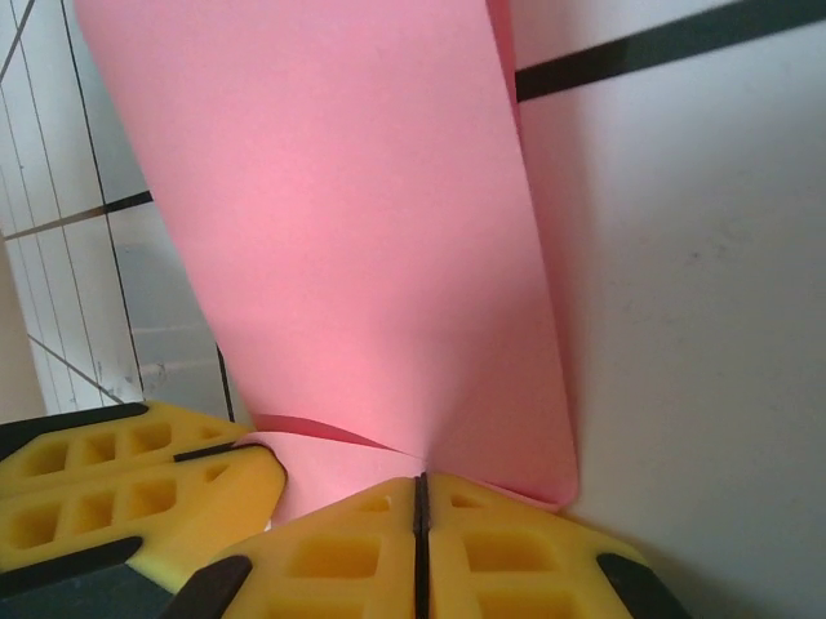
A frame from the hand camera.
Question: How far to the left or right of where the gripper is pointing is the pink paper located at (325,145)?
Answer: Probably 17 millimetres to the left.

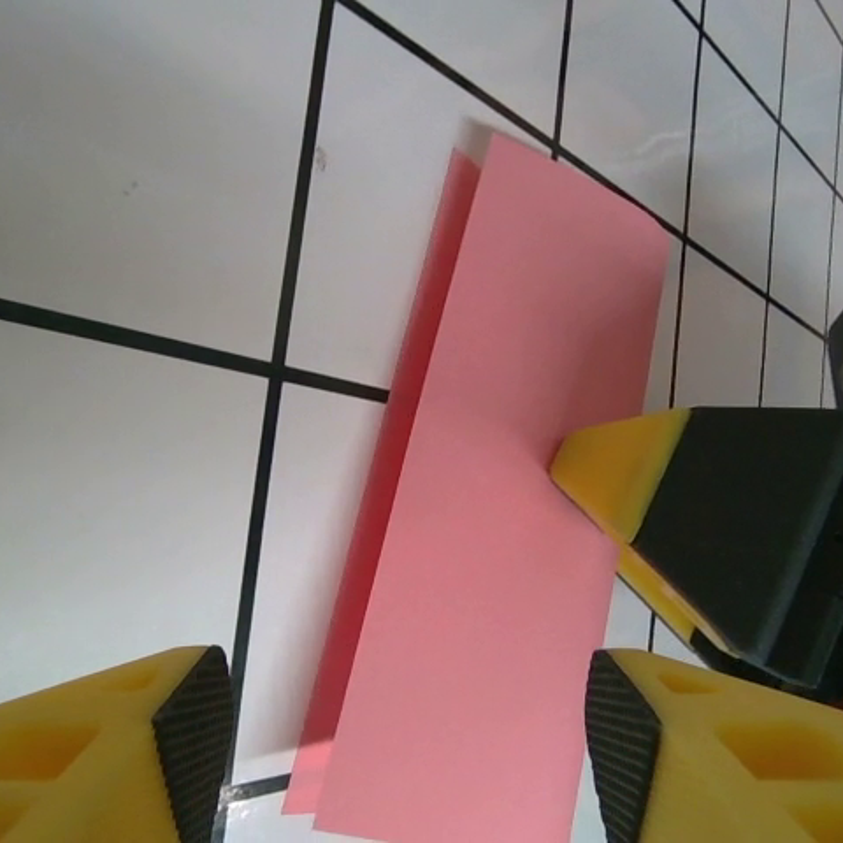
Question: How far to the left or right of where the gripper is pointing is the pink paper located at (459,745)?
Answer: Probably 15 millimetres to the right.

